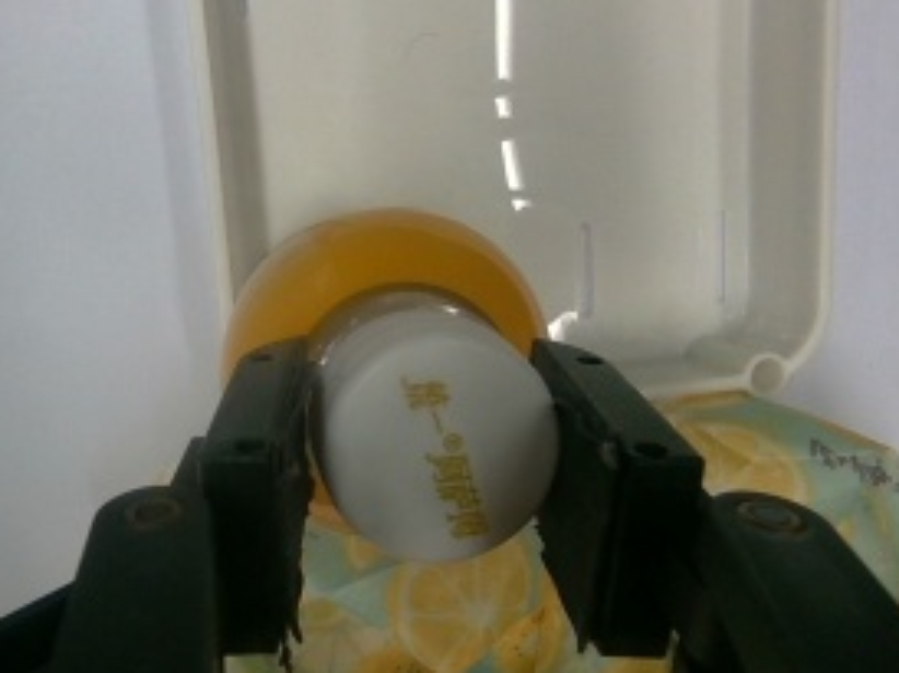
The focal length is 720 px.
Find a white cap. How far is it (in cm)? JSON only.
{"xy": [438, 434], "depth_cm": 9.0}
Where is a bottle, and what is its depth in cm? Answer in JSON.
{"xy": [467, 395], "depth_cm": 8.9}
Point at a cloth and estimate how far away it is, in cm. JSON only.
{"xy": [500, 671], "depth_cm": 28.8}
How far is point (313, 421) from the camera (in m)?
0.09
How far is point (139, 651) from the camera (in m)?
0.06
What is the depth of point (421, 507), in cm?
9.1
